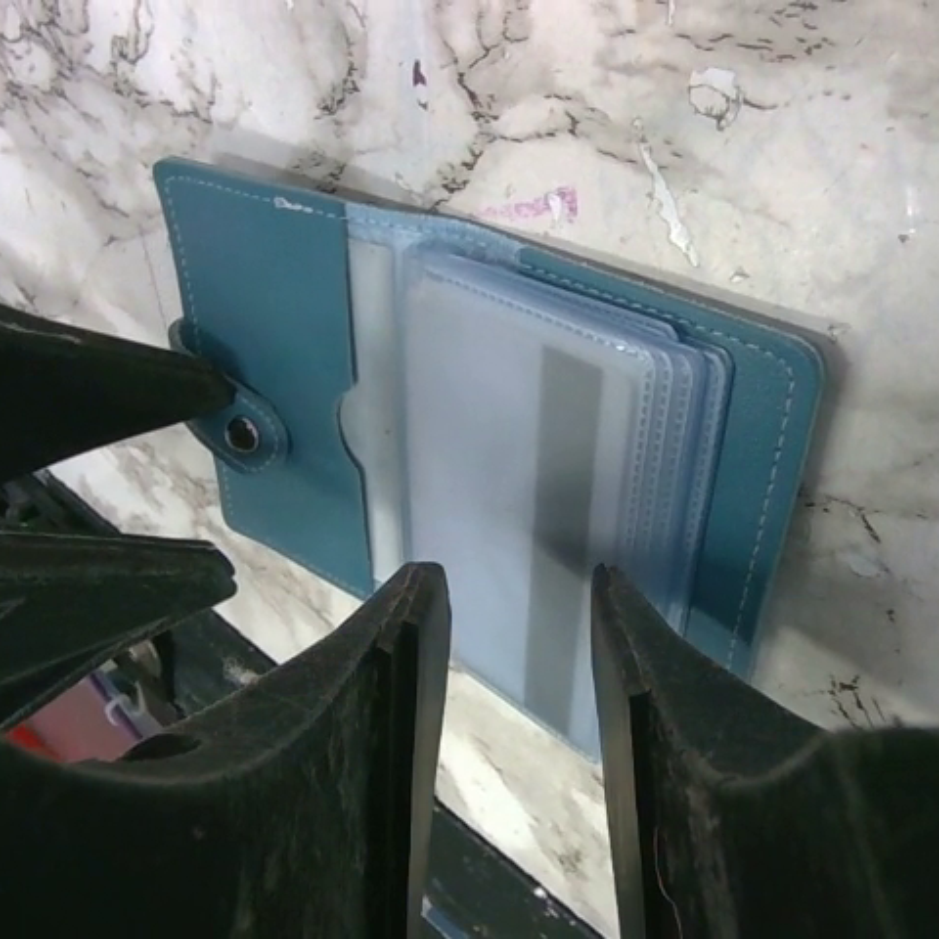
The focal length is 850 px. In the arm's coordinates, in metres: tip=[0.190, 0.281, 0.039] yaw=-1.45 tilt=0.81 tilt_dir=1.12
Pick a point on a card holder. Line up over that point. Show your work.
Card holder: at (538, 419)
Where the gripper would land: (565, 552)
Gap right in the image: about -0.005 m
Gap up in the image: about 0.026 m
Image right, in the arm's axes = (cos(yaw), sin(yaw)) = (cos(-1.45), sin(-1.45)) = (0.121, -0.993)
Image up, in the arm's axes = (-sin(yaw), cos(yaw)) = (0.993, 0.121)
Move = gap right * image right + gap up * image up = -0.005 * (0.121, -0.993) + 0.026 * (0.993, 0.121) = (0.025, 0.008) m
Goal = tip + move = (0.190, 0.281) + (0.025, 0.008) = (0.215, 0.289) m
Length of the move = sqrt(0.025^2 + 0.008^2) = 0.026 m
Lined up to begin with (within 0.02 m)? 0.026 >= 0.02, so no
